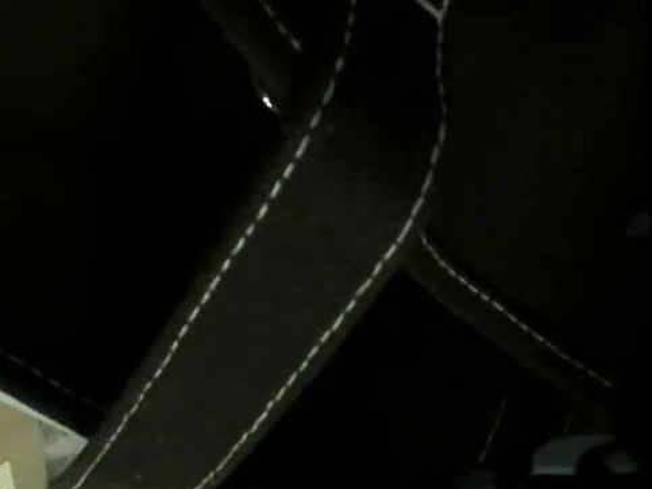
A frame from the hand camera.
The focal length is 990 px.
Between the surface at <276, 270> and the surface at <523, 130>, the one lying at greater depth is the surface at <523, 130>.
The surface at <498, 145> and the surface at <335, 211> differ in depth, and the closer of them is the surface at <335, 211>.
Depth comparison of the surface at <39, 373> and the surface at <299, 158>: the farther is the surface at <39, 373>.
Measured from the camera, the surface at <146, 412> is 9.6 in away.
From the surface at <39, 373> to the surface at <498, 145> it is 5.7 in.
